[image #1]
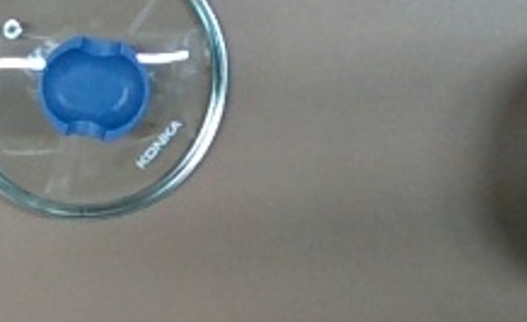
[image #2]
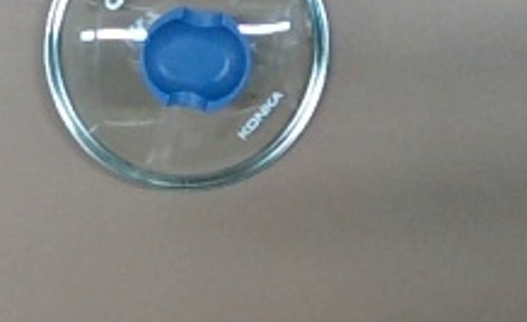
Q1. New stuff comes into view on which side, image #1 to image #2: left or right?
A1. Left

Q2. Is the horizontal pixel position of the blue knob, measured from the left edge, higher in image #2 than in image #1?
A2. Yes

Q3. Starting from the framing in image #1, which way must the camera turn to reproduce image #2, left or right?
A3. Left

